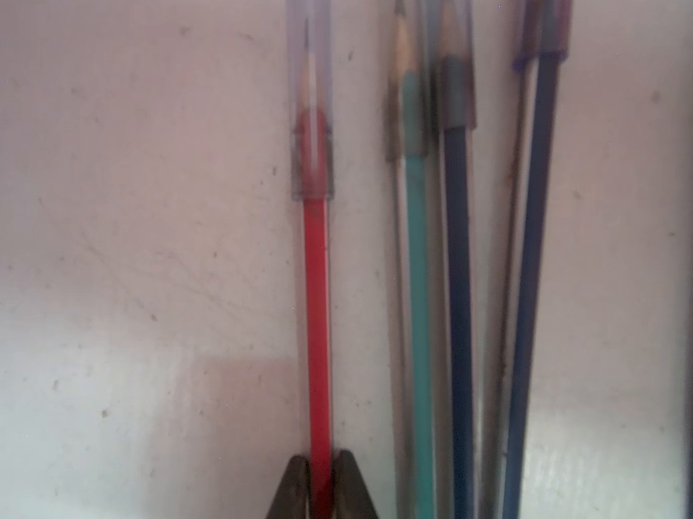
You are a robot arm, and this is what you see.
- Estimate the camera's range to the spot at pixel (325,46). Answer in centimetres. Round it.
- The camera is separated from the spot at pixel (325,46) by 8 cm.
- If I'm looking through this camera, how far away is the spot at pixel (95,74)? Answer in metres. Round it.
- Looking through the camera, the spot at pixel (95,74) is about 0.08 m away.
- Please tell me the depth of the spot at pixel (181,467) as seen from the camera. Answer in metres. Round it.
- In this image, the depth of the spot at pixel (181,467) is roughly 0.09 m.
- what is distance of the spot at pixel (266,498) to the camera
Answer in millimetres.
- The distance from the camera to the spot at pixel (266,498) is 95 mm.
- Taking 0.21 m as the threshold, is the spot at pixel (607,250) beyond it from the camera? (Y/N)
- N
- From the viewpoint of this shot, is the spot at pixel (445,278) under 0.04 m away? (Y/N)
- N
